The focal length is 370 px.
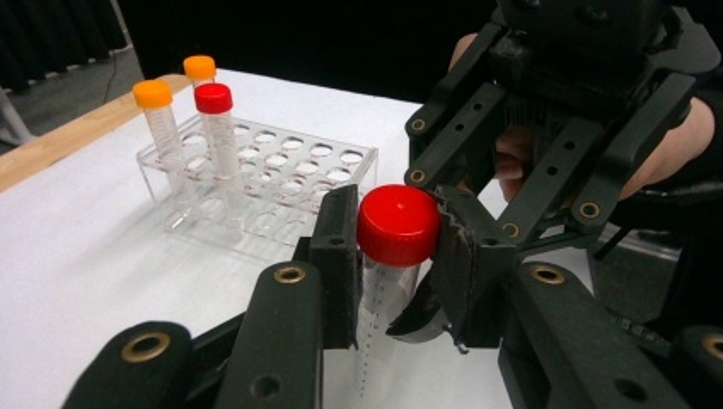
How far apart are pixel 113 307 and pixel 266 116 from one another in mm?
275

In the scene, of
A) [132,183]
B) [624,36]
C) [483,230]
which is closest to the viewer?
[483,230]

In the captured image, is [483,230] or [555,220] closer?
[483,230]

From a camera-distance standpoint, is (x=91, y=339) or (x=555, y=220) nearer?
(x=555, y=220)

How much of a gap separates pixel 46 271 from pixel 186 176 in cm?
13.0

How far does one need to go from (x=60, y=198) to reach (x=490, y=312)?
0.385m

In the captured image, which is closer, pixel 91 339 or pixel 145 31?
pixel 91 339

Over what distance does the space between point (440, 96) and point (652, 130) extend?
2.71 inches

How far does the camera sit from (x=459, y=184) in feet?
0.482

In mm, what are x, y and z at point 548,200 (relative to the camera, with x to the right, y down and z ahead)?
(56, -1, 110)

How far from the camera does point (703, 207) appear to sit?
22.7 centimetres

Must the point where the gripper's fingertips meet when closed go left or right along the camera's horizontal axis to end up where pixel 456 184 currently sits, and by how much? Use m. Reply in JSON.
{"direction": "right", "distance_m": 0.027}

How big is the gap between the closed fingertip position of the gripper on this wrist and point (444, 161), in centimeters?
3.6

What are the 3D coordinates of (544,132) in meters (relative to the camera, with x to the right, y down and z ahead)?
(0.071, -0.028, 0.142)

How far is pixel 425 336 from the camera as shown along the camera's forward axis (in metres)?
0.123

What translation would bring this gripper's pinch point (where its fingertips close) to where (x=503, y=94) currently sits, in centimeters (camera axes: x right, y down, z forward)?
(4.3, -4.8, 2.6)

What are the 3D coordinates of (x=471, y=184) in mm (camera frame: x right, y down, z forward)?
(46, -8, 153)

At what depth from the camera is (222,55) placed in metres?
1.222

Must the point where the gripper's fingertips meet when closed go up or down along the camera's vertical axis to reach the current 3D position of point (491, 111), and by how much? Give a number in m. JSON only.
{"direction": "up", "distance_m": 0.041}

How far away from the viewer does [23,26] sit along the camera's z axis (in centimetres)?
168.4

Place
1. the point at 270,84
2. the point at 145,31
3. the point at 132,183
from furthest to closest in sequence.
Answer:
1. the point at 145,31
2. the point at 270,84
3. the point at 132,183

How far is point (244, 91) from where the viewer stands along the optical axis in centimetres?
50.4

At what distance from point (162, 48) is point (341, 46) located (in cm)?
73.8

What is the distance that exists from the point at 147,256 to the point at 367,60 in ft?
2.621

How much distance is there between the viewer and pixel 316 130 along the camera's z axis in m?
0.430

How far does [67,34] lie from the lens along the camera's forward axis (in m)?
1.843

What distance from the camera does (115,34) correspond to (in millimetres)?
2087
